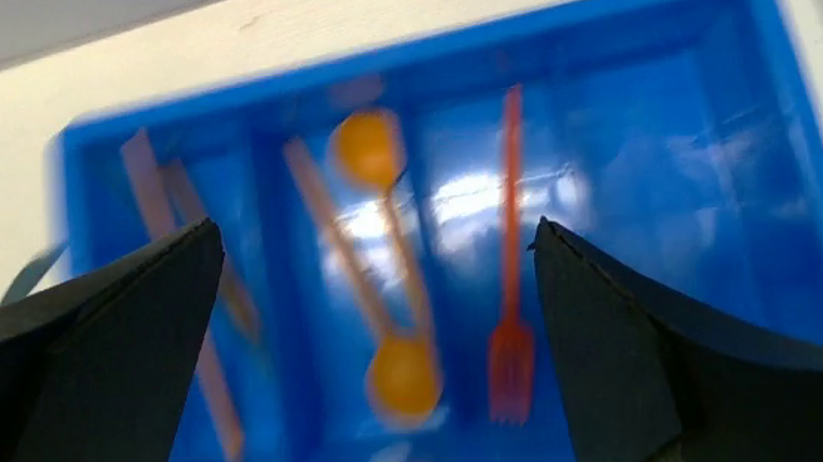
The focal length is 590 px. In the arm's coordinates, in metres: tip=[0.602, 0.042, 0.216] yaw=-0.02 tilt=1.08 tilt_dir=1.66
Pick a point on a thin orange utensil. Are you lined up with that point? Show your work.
Thin orange utensil: at (512, 339)
Going straight down, the gripper lands at: (458, 255)
Gap right in the picture: about 0.029 m
Gap up in the picture: about -0.045 m
Picture right, in the arm's axes = (cos(yaw), sin(yaw)) = (cos(-0.02), sin(-0.02)) = (1.000, -0.020)
Picture up, in the arm's axes = (-sin(yaw), cos(yaw)) = (0.020, 1.000)
Move = gap right * picture right + gap up * picture up = 0.029 * (1.000, -0.020) + (-0.045) * (0.020, 1.000) = (0.028, -0.046) m
Goal = tip + move = (0.602, 0.042) + (0.028, -0.046) = (0.630, -0.004) m
Length of the move = sqrt(0.028^2 + (-0.046)^2) = 0.054 m
Lined up (within 0.02 m)? 0.054 >= 0.02, so no
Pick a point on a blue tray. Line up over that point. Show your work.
Blue tray: at (674, 145)
Going straight down, the gripper lands at: (458, 255)
Gap right in the picture: about 0.120 m
Gap up in the picture: about 0.060 m
Picture right, in the arm's axes = (cos(yaw), sin(yaw)) = (cos(-0.02), sin(-0.02)) = (1.000, -0.020)
Picture up, in the arm's axes = (-sin(yaw), cos(yaw)) = (0.020, 1.000)
Move = gap right * picture right + gap up * picture up = 0.120 * (1.000, -0.020) + 0.060 * (0.020, 1.000) = (0.121, 0.058) m
Goal = tip + move = (0.602, 0.042) + (0.121, 0.058) = (0.723, 0.100) m
Length of the move = sqrt(0.121^2 + 0.058^2) = 0.134 m
Lined up to begin with (within 0.02 m)? 0.134 >= 0.02, so no
